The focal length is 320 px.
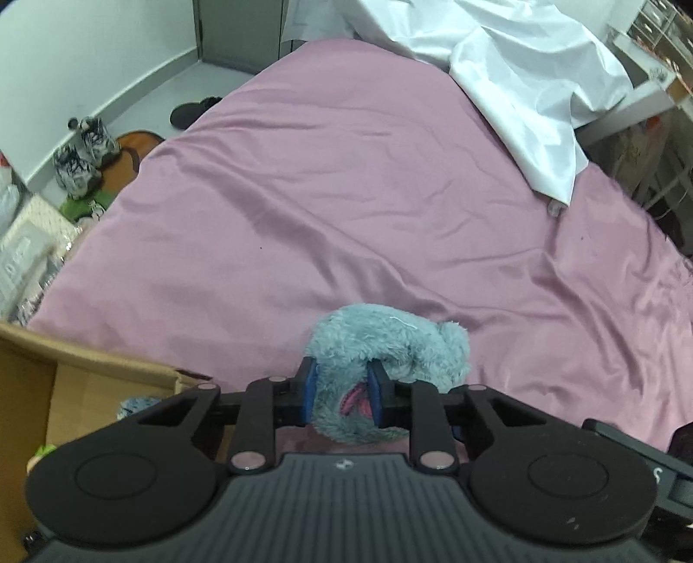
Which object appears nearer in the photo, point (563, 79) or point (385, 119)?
point (385, 119)

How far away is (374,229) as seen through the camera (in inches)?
9.38

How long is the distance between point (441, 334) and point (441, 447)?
9.2 cm

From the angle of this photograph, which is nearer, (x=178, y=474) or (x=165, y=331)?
(x=178, y=474)

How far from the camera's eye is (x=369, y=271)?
8.49 inches

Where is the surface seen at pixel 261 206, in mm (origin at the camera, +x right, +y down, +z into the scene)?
(-60, -61, 228)

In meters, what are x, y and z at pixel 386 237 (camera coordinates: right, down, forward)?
(0.032, -0.038, 0.237)

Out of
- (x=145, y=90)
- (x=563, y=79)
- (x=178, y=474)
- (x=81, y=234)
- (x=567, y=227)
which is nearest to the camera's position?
(x=178, y=474)

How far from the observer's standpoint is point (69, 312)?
0.580 ft

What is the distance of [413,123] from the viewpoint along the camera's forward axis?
0.992ft

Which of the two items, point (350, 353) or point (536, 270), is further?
point (536, 270)

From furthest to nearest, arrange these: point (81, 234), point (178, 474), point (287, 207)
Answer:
point (81, 234), point (287, 207), point (178, 474)

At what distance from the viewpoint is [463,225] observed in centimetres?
25.5

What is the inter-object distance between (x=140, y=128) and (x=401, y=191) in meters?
1.059

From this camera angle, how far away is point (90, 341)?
17.4 cm

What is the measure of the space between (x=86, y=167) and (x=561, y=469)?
3.522ft

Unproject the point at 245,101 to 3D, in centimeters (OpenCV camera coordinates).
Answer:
(-10.2, -19.7, 28.6)

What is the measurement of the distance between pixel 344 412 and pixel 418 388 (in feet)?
0.169

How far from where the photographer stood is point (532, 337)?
8.63 inches

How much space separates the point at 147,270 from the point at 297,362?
0.128 m

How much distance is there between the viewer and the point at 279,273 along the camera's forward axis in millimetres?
213

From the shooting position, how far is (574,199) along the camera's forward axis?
28.7cm

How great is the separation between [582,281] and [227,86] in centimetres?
124.8
